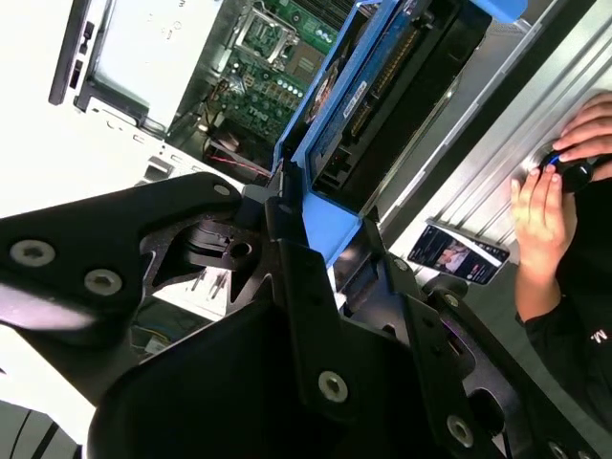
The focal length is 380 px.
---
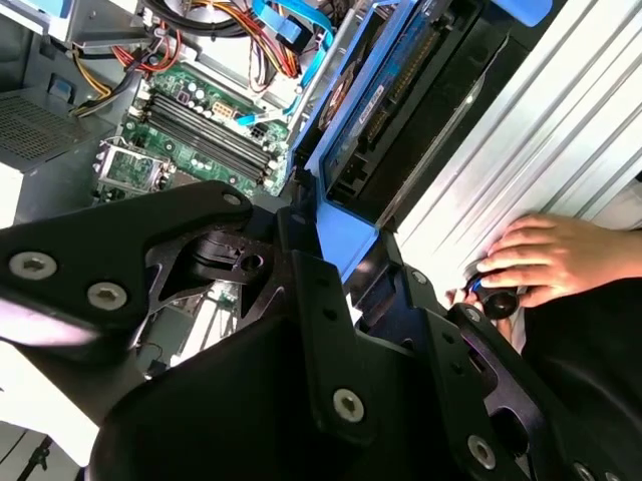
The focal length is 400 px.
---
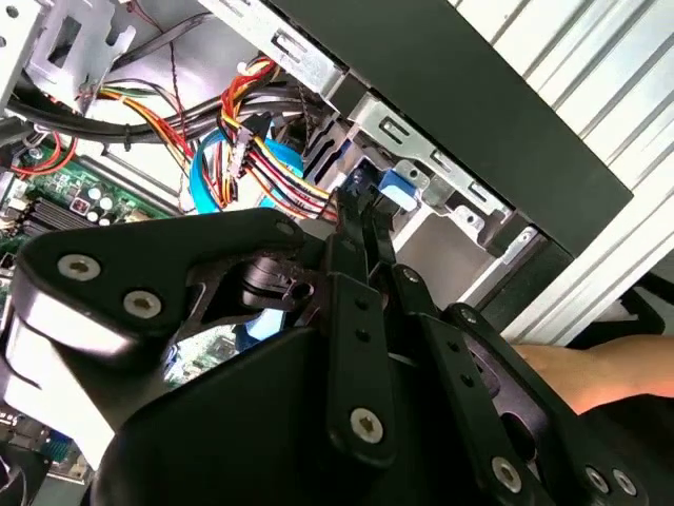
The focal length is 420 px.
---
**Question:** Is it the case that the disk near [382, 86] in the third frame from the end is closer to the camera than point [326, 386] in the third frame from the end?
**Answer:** no

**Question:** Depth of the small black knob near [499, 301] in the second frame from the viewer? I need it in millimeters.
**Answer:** About 478 millimetres.

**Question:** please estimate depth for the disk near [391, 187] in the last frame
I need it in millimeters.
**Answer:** Estimated at 171 millimetres.

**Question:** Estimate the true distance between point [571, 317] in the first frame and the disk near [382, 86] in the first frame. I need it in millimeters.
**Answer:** About 739 millimetres, straight-line.

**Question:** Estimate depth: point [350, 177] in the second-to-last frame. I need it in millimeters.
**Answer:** It's about 141 millimetres away.

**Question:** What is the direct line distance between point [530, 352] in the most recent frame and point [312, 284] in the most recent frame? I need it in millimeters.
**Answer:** Around 397 millimetres.

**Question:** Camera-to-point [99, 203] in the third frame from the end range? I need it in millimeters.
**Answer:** The camera is 81 millimetres from point [99, 203] in the third frame from the end.

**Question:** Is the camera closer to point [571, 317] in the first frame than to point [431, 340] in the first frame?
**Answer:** no

